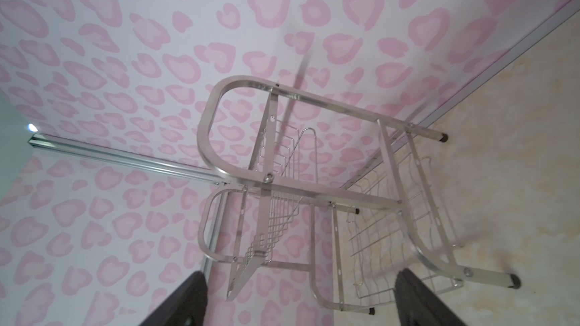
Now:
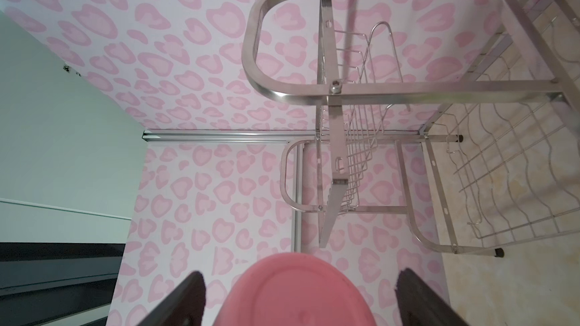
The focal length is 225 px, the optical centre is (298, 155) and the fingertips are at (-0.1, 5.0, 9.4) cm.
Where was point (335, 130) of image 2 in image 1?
[262, 209]
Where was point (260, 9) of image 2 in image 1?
[221, 90]
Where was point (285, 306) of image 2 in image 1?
out of view
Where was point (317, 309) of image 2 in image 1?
out of view
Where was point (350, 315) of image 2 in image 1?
out of view
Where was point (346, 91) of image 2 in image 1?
[275, 182]
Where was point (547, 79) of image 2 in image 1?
[395, 199]
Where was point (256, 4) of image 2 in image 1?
[218, 85]
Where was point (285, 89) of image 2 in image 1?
[228, 169]
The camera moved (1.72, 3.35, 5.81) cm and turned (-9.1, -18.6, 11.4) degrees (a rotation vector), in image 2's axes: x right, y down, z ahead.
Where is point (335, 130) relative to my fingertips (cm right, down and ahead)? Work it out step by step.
Same point in image 1: (262, 209)
Lens distortion: small, but non-square pixels can throw off triangulation
Estimated depth ≈ 18.6 cm
Right of the camera = (x − centre x) × depth / focal length = (335 − 298) × 18.6 / 225 = 3.1 cm
Down from the camera = (y − centre y) × depth / focal length = (130 − 155) × 18.6 / 225 = -2.1 cm
From the fingertips = (right, down, depth) − fingertips = (3.1, -2.1, 18.6) − (-0.1, 5.0, 9.4) = (3.2, -7.1, 9.2) cm
Would closing now pinch that exact spot? no
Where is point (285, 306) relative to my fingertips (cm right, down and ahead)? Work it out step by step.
Same point in image 1: out of view, so can't triangulate
Estimated depth ≈ 8.2 cm
Right of the camera ≈ -0.4 cm
Down from the camera ≈ 5.1 cm
From the fingertips = (right, down, depth) − fingertips = (-0.4, 5.1, 8.2) − (-0.1, 5.0, 9.4) = (-0.3, 0.1, -1.2) cm
Would closing now pinch that exact spot? yes
